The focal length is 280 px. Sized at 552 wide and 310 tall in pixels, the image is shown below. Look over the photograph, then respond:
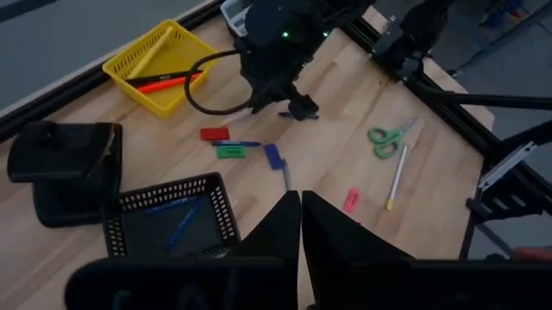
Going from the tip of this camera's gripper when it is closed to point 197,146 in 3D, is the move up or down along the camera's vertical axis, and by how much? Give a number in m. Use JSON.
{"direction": "up", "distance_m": 0.037}

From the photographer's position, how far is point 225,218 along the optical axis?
0.406 meters

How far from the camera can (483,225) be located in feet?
6.219

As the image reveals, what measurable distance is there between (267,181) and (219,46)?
0.962 ft

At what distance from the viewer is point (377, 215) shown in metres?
0.546

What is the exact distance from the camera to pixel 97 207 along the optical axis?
369 millimetres

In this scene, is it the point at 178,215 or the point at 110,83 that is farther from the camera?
the point at 110,83

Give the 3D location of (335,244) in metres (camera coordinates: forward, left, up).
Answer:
(0.064, -0.013, -0.020)

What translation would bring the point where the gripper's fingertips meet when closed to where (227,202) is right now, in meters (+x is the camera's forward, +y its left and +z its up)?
(0.285, 0.081, -0.045)

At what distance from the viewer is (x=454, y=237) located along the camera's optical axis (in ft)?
1.967

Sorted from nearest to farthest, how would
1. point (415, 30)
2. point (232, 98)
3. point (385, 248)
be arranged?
point (385, 248) < point (232, 98) < point (415, 30)

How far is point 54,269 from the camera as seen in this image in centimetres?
33.9

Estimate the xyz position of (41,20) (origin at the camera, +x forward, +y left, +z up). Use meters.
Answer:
(1.312, 1.119, 0.653)

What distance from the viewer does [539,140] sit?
64.3 cm

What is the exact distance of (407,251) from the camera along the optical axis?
21.29 inches

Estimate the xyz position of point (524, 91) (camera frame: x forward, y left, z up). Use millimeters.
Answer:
(2795, -2502, 667)

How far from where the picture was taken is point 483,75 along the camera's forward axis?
2599 mm

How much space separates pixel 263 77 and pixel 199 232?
0.806ft

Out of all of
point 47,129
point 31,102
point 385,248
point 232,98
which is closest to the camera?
point 385,248

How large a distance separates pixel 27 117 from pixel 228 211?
0.303m

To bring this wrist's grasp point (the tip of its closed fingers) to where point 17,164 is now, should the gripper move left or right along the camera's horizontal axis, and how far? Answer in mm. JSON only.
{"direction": "left", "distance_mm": 266}

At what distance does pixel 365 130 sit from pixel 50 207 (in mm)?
569

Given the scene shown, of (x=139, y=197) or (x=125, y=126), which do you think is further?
(x=125, y=126)

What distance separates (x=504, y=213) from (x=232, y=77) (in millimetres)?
858

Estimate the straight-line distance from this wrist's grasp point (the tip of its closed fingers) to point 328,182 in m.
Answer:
0.435

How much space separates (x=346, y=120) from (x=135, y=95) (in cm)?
41.3

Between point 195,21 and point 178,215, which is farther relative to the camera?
point 195,21
